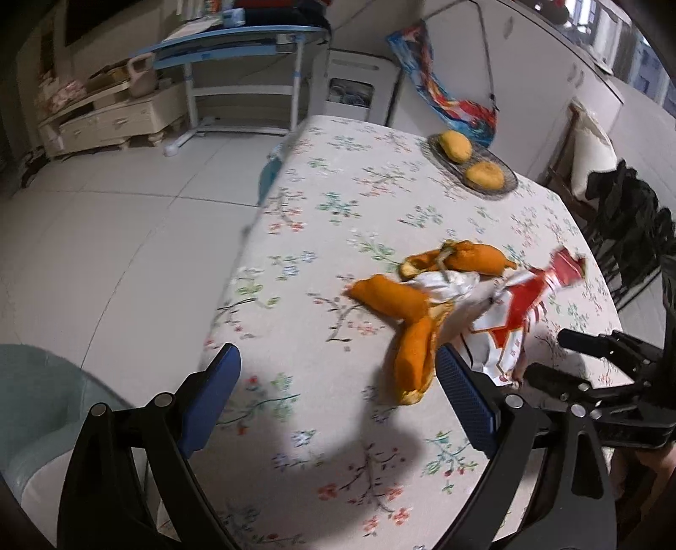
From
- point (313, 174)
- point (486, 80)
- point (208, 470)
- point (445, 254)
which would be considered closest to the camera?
point (208, 470)

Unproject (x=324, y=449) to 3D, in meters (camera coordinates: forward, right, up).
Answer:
(0.114, -0.006, -0.091)

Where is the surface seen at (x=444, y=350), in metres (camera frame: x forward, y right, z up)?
(0.103, 0.047, -0.033)

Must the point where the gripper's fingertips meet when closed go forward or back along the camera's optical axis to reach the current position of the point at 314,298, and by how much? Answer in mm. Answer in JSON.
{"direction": "forward", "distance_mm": 37}

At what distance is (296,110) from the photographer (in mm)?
1027

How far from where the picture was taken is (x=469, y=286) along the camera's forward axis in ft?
0.531

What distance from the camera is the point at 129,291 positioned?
22.81 inches

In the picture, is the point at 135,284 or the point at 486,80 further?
the point at 486,80

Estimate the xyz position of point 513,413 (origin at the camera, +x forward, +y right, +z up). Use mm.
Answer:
(58, 54, -42)

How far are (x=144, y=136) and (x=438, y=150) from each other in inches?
62.13

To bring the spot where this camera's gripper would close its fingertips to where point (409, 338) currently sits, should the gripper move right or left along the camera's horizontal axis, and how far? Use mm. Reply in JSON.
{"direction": "right", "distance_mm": 41}

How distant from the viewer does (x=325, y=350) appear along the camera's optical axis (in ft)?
0.486

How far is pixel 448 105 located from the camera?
839 mm

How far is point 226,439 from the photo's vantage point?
10.7 centimetres

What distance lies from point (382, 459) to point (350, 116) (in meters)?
1.206

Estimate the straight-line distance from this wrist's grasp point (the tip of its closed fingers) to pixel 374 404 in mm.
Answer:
44

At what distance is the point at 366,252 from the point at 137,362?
2.077 ft

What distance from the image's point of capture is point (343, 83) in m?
0.892

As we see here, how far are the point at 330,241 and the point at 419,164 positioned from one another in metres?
0.187

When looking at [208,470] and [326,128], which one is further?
[326,128]

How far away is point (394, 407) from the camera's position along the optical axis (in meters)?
0.133

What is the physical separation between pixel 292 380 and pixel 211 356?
4.9 centimetres

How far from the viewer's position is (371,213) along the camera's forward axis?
22.6 centimetres

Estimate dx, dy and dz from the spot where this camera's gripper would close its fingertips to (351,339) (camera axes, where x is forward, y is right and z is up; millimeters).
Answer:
(24, 9, -4)

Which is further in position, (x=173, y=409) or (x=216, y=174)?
(x=216, y=174)

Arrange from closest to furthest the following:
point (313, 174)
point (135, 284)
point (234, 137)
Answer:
point (313, 174), point (135, 284), point (234, 137)

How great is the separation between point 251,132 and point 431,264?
1.322 meters
